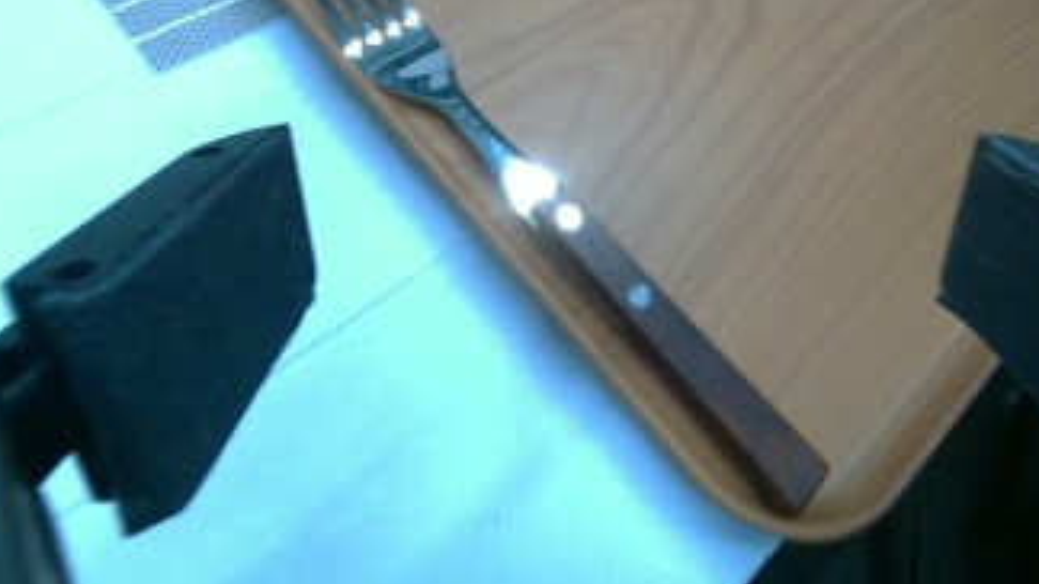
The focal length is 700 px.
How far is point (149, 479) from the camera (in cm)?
6.6
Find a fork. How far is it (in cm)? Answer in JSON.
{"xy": [392, 49], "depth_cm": 19.8}
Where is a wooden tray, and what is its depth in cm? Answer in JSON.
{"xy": [748, 24], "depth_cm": 23.3}
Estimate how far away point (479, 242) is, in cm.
18.5
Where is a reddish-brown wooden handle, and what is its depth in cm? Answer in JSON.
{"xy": [771, 454], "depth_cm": 17.0}
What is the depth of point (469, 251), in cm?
18.3
